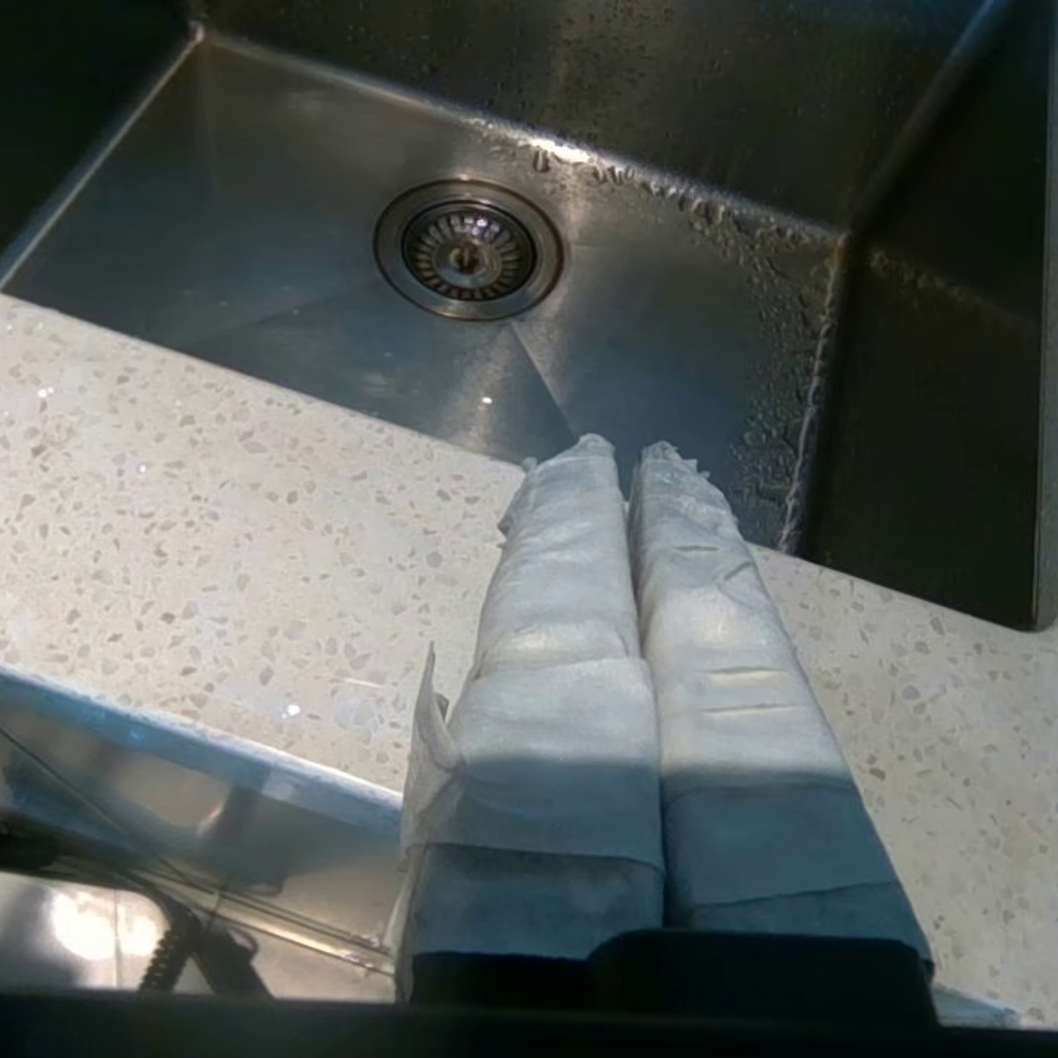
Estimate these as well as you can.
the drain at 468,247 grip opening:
0.117 metres
